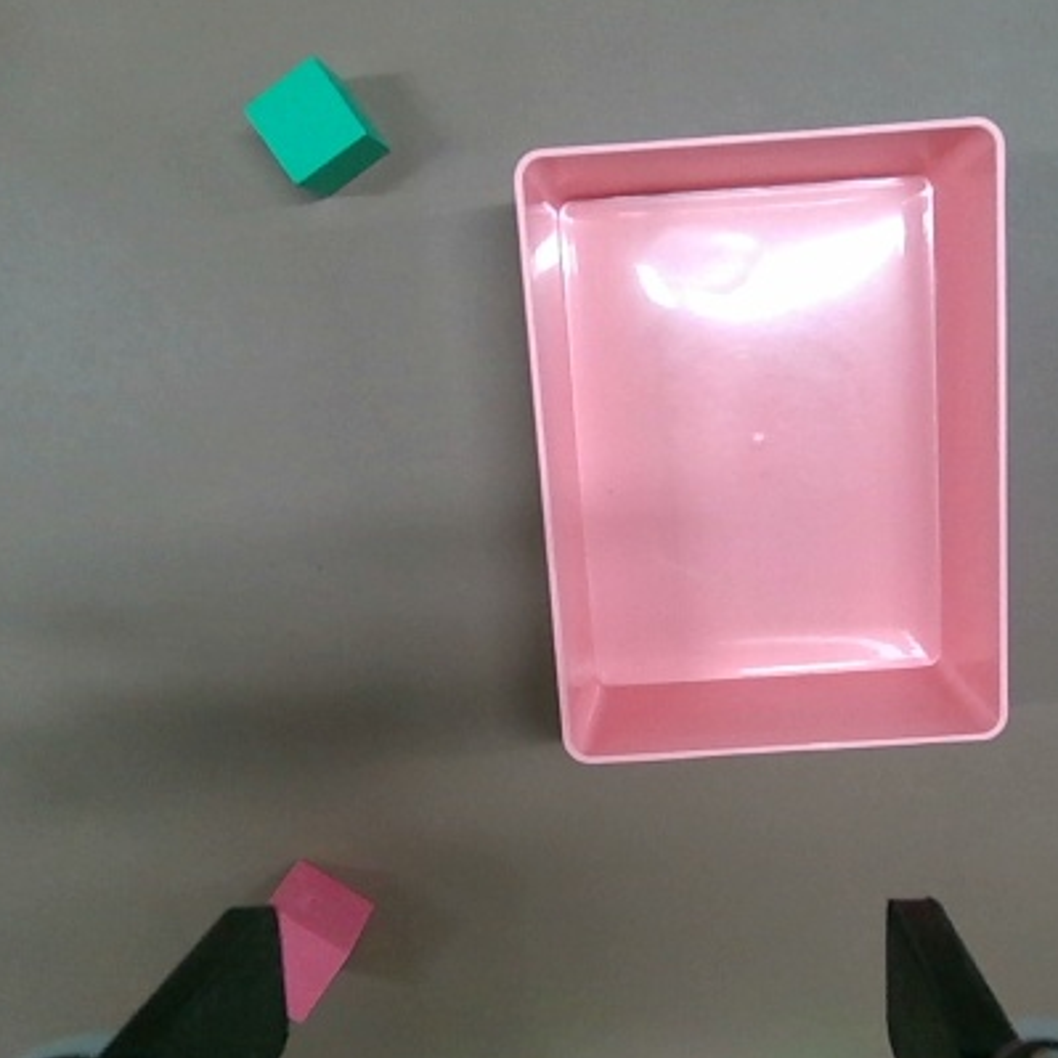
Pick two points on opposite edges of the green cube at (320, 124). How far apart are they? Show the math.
Physical span ≈ 5.2 cm
Edge pixels: (277, 157), (354, 100)
Span in the image = sqrt((354 - 277)^2 + (157 - 100)^2) = 96 px
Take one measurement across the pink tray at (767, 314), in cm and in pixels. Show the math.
Physical span ≈ 32.3 cm
Edge pixels: (758, 136), (797, 745)
Span in the image = sqrt((797 - 758)^2 + (745 - 136)^2) = 610 px
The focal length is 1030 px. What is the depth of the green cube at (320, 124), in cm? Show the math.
Distance from the camera = focal length * physical span / span in the image = 1030 * 5.2 / 96 = 55.8 cm
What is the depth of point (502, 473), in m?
0.63
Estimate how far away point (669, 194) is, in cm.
59.8
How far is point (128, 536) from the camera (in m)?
0.65
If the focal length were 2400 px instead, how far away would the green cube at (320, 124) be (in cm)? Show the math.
Distance from the camera = focal length * physical span / span in the image = 2400 * 5.2 / 96 = 130.0 cm
